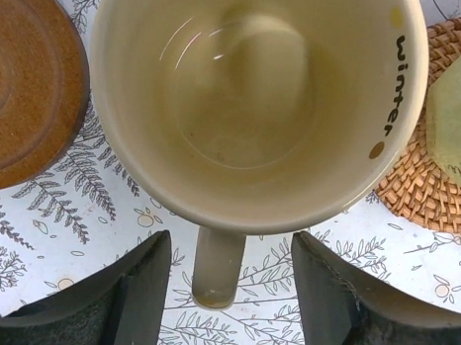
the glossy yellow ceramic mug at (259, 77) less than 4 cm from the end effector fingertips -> no
